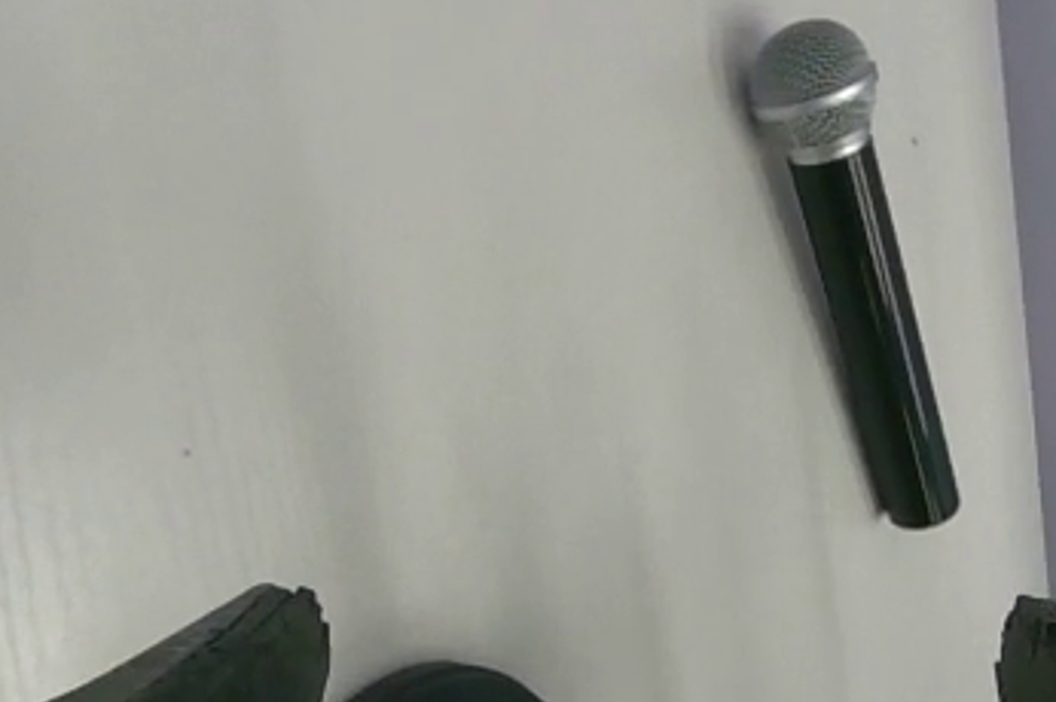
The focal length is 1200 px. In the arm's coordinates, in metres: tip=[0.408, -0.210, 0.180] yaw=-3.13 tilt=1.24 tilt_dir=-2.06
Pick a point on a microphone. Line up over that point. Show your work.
Microphone: at (816, 74)
Spot straight below the gripper: (7, 610)
Gap right in the picture ≈ 0.263 m
Gap up in the picture ≈ 0.199 m
Picture right, in the arm's axes = (cos(yaw), sin(yaw)) = (cos(-3.13), sin(-3.13)) = (-1.000, -0.012)
Picture up, in the arm's axes = (-sin(yaw), cos(yaw)) = (0.012, -1.000)
Move = gap right · picture right + gap up · picture up = 0.263 · (-1.000, -0.012) + 0.199 · (0.012, -1.000) = (-0.261, -0.202) m
Goal = tip + move = (0.408, -0.210) + (-0.261, -0.202) = (0.147, -0.412) m
Distance to move = √((-0.261)² + (-0.202)²) = 0.330 m
Lined up before moving (within 0.02 m)? 0.330 ≥ 0.02, so no
